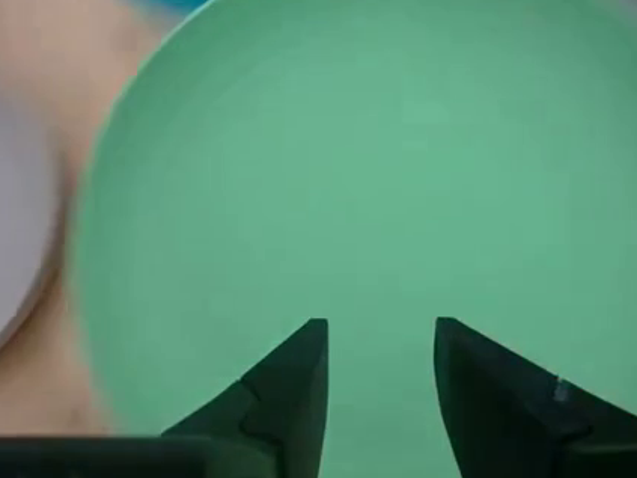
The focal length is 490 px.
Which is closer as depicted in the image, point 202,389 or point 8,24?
point 202,389

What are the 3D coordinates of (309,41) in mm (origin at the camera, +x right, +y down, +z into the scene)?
(-4, -96, 239)

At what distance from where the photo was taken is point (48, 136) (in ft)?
0.906

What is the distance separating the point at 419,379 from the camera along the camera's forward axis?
20.4 cm

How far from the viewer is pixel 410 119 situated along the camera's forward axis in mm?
238

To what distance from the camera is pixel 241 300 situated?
0.737 ft

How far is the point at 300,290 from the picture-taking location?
224 mm

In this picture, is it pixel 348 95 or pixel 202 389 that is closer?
pixel 202 389

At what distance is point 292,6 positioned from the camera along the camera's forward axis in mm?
231

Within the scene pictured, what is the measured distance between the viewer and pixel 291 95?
0.799 feet

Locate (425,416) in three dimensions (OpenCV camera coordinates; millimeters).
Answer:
(44, 74, 198)

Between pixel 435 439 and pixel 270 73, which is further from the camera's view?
pixel 270 73

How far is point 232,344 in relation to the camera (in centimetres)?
21.8

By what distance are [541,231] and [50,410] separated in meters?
0.243

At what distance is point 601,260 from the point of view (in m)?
0.203

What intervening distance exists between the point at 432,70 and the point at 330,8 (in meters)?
0.057

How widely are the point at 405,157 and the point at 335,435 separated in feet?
0.430

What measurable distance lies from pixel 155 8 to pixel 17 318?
191mm

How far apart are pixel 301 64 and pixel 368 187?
0.227 ft

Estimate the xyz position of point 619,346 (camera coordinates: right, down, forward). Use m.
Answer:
(0.120, 0.042, 0.187)

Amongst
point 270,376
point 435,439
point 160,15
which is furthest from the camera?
point 160,15

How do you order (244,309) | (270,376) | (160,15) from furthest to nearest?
(160,15)
(244,309)
(270,376)

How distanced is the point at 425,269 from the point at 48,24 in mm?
269
